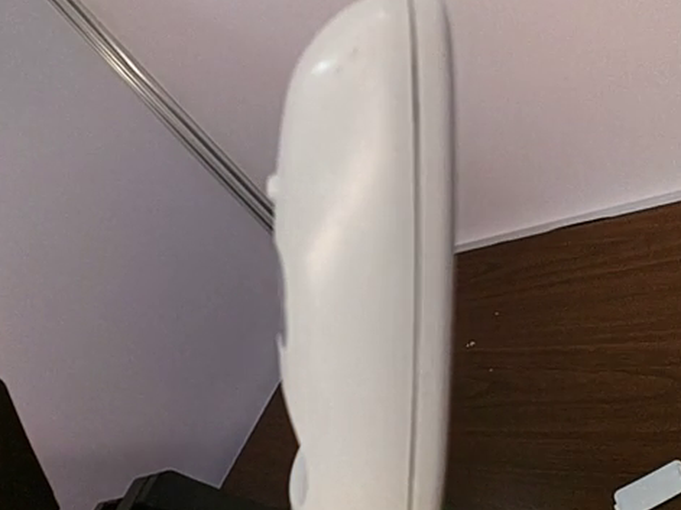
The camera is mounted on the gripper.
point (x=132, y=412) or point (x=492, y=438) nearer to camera point (x=492, y=438)
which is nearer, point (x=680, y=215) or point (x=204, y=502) point (x=204, y=502)
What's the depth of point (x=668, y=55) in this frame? roughly 40.5 cm
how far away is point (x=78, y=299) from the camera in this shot roughly 66.4 cm
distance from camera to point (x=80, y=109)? roughly 71.7 cm
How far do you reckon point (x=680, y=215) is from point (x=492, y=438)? roughly 32.5 cm
